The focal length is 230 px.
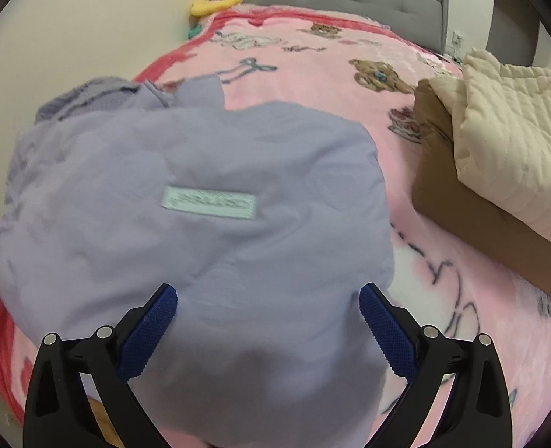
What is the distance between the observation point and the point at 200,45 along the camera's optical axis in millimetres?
647

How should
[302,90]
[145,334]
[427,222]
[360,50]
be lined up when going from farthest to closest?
[360,50], [302,90], [427,222], [145,334]

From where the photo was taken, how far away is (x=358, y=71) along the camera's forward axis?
43.9cm

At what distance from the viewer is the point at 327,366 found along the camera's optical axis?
10.8cm

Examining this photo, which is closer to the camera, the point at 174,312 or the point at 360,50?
the point at 174,312

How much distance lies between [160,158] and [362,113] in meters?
0.335

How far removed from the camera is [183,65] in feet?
1.711

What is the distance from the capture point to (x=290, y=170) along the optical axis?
0.154 meters

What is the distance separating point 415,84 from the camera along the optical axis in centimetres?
41.7

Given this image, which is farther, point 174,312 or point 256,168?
point 256,168

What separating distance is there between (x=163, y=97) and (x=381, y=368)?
1.239 feet

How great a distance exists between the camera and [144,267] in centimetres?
12.2

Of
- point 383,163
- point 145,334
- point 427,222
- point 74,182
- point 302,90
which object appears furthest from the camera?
point 302,90

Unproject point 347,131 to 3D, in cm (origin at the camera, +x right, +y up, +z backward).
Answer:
(6.0, 7.7, -17.1)

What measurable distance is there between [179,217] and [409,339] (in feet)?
0.449

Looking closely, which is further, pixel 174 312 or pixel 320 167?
pixel 320 167

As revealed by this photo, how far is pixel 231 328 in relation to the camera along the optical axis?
11.3cm

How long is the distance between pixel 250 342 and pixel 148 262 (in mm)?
77

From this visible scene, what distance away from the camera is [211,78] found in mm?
259

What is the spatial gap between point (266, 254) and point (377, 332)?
0.253ft

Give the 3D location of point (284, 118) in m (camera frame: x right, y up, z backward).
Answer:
(0.008, 0.087, -0.172)

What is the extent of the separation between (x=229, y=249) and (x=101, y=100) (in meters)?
0.387

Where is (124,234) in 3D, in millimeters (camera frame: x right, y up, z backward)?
(-100, -7, -126)
